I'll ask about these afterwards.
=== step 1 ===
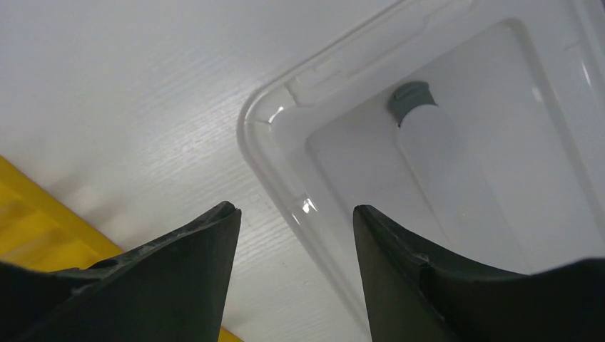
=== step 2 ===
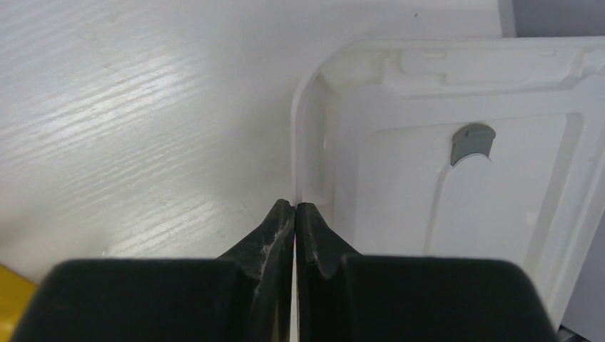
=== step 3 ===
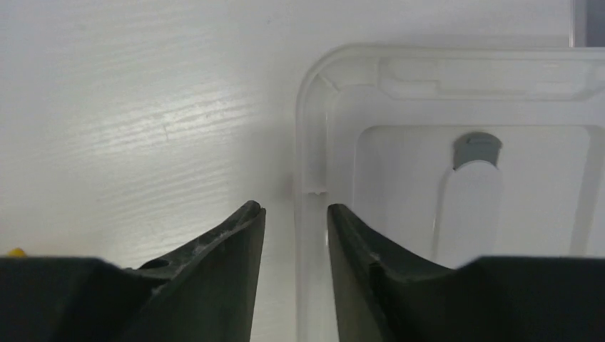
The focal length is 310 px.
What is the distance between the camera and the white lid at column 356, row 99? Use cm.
Approximately 17.2 centimetres.
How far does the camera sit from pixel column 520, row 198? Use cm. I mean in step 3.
It's about 19.5 centimetres away.
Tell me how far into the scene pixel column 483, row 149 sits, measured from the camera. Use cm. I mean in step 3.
18.3 centimetres or so.
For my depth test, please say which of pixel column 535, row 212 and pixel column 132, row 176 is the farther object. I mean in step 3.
Farther: pixel column 535, row 212
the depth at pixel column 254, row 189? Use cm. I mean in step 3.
Roughly 18.0 centimetres from the viewpoint.
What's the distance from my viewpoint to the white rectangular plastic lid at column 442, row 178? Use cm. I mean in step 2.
Looks like 19.4 centimetres.
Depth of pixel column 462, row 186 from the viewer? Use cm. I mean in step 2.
Close to 19.9 centimetres.
